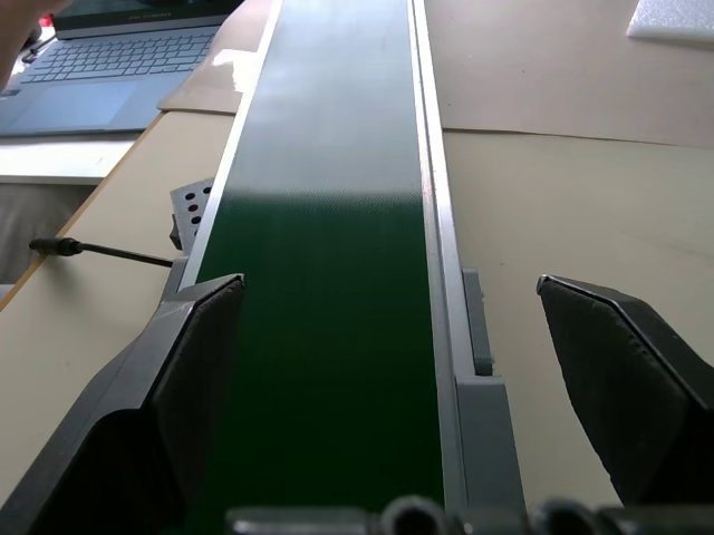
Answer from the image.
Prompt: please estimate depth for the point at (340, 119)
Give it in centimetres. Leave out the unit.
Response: 21.3

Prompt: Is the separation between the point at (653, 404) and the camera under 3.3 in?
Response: yes

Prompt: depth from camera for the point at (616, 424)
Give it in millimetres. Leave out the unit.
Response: 73

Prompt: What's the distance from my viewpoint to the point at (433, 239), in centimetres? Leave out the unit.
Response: 15.2

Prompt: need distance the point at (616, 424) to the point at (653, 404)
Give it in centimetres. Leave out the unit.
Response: 1.0

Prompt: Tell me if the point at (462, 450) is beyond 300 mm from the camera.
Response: no

